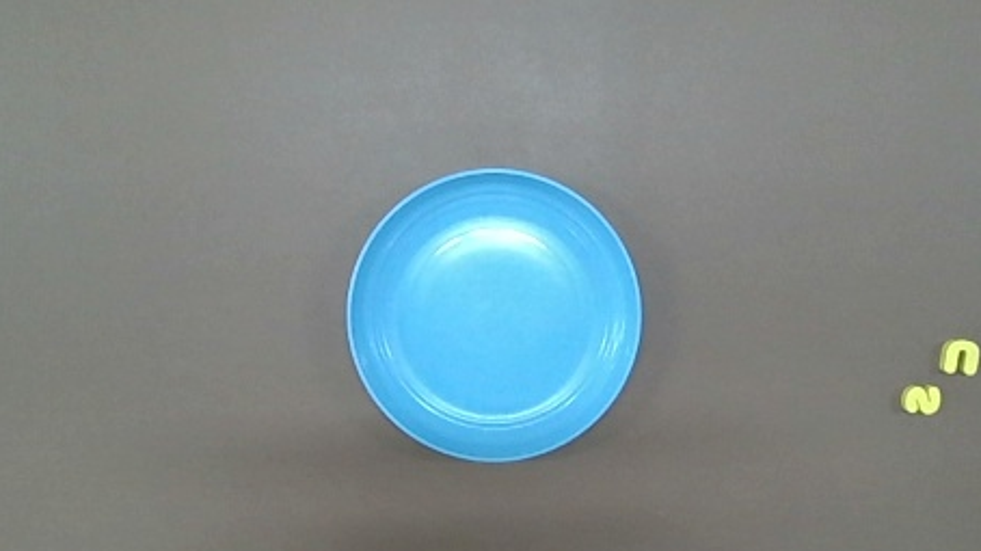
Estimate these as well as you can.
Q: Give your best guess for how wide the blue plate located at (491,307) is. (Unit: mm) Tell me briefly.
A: The real-world width of the blue plate located at (491,307) is close to 196 millimeters.
